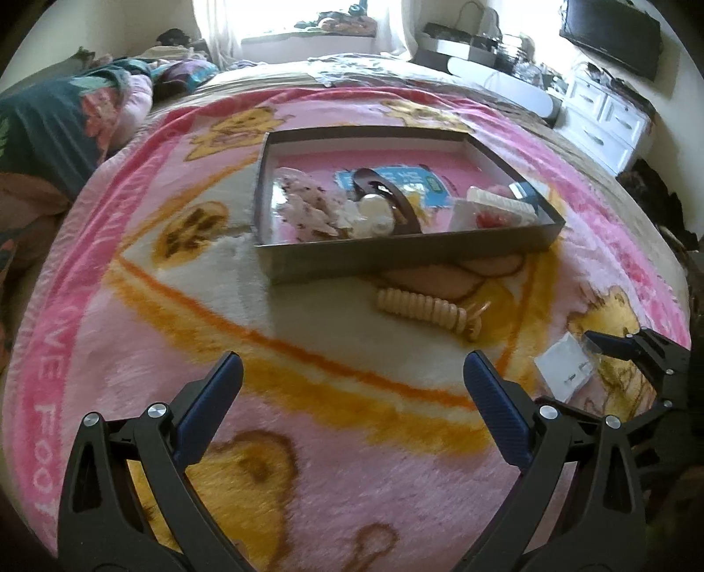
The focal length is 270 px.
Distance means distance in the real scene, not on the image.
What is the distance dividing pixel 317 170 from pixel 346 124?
18.9cm

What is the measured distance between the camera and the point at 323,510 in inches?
3.91

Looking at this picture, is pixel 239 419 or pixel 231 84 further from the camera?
pixel 231 84

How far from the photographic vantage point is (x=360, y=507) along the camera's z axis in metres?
0.10

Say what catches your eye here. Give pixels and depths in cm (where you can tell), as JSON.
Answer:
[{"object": "dark shallow box", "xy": [396, 257], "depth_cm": 20.0}, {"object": "beige beaded bracelet", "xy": [425, 307]}, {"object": "pink blanket", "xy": [131, 352], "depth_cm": 15.2}, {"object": "clear sleeve", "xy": [562, 370]}, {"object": "wall TV", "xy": [611, 40]}, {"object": "white dresser", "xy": [607, 118]}]

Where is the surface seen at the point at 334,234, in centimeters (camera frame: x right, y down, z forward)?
(-1.2, -3.3, 19.3)

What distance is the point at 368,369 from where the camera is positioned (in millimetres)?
158

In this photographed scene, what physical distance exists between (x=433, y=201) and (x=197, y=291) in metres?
0.25

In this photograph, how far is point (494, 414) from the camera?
0.259 feet

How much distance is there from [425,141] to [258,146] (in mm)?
252

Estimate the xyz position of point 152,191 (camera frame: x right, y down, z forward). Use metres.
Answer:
(-0.284, -0.128, 0.297)

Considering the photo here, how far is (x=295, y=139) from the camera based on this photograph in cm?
32.0

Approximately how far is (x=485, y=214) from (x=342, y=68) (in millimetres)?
1108

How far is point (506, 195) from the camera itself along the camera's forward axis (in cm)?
24.3

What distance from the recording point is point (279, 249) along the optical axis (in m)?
0.17

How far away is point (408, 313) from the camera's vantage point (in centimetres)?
18.1

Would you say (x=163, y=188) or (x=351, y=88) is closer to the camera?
(x=163, y=188)
